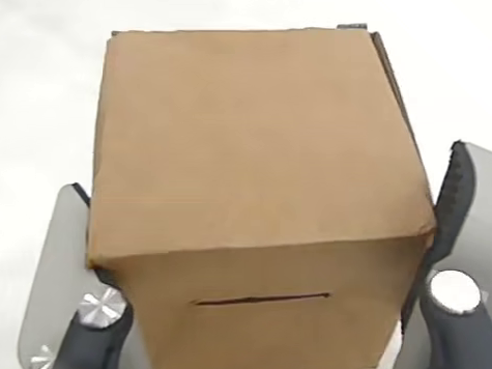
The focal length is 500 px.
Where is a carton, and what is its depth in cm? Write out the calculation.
Position in the image: (255, 172)
Opposite edges: (93, 210), (432, 205)
Apparent size = sqrt((432 - 93)^2 + (210 - 205)^2) = 339 px
True size ≈ 7.3 cm
Distance from the camera = focal length * true size / apparent size = 500 * 7.3 / 339 = 10.8 cm
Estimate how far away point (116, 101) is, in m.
0.128
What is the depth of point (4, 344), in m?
0.174
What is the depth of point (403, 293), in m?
0.120
